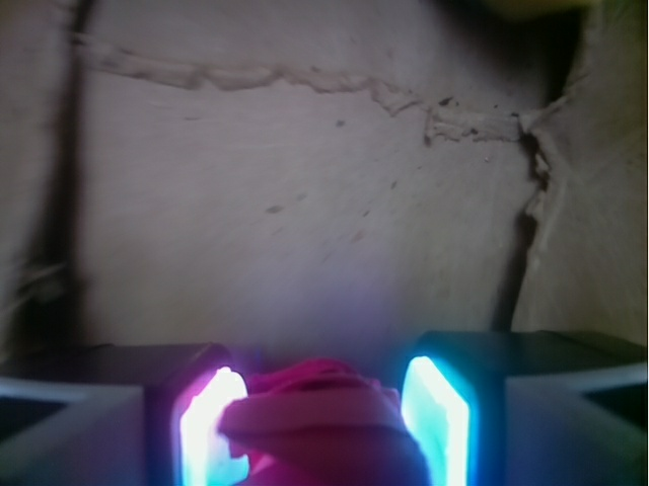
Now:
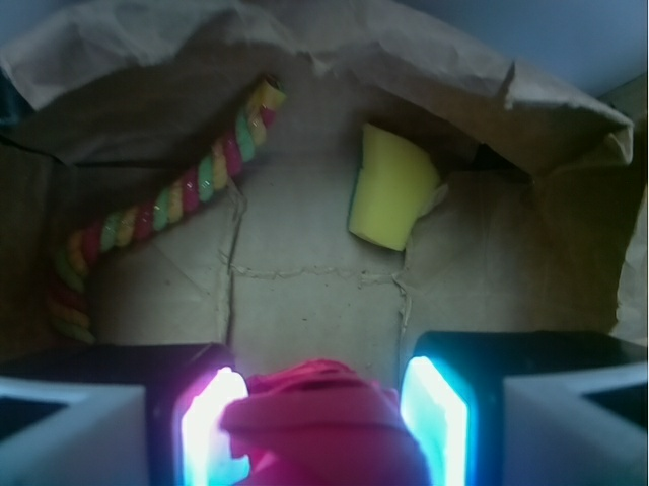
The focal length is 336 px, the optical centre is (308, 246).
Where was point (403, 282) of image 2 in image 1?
[544, 141]
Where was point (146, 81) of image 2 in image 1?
out of view
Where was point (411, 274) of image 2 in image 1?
[566, 123]
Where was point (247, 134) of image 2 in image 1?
out of view
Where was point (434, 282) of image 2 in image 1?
[611, 157]
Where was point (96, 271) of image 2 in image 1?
out of view
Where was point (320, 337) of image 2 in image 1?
[310, 262]
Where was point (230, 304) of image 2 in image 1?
[77, 149]
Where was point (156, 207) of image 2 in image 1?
out of view
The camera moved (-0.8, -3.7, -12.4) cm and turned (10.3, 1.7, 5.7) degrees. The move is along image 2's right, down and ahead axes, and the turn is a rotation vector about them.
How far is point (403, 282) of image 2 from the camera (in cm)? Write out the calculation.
Match in image 1: (544, 141)
Lens distortion: too large to triangulate
Depth by eye ≈ 20.1 cm
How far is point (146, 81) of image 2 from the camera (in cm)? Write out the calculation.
Match in image 1: out of view, so can't triangulate
Depth by eye ≈ 13.5 cm
